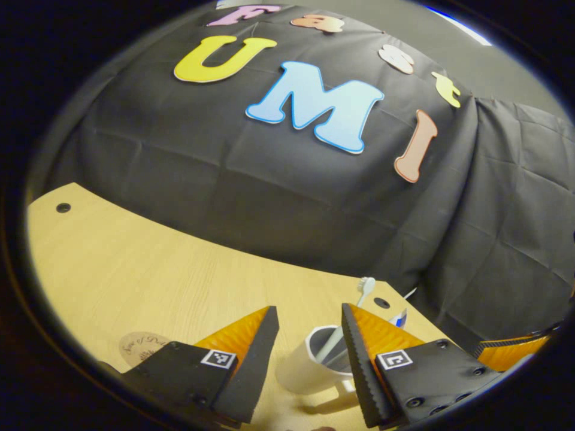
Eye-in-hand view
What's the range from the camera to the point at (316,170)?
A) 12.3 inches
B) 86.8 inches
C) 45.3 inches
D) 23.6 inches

D

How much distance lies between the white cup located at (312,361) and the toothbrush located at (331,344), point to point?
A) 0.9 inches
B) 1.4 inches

B

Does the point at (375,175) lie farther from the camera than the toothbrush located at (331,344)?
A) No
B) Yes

B

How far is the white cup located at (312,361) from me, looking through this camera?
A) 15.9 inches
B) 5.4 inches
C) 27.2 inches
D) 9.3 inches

B

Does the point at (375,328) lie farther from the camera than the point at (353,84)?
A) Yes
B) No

B

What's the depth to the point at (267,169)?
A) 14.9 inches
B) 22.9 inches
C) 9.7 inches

B

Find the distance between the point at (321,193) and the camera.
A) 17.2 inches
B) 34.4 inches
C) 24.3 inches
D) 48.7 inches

C

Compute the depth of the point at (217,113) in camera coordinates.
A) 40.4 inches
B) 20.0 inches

B

